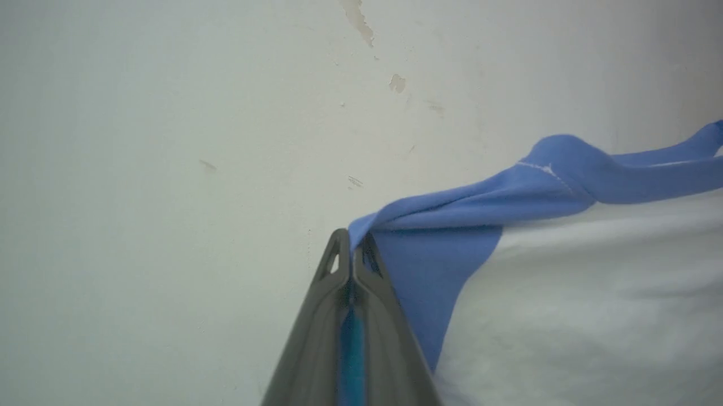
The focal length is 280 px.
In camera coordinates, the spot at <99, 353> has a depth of 245 mm.
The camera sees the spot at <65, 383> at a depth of 258 mm.
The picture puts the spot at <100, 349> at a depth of 244 mm.
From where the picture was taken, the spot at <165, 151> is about 206 mm away.
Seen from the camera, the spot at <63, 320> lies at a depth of 247 mm.
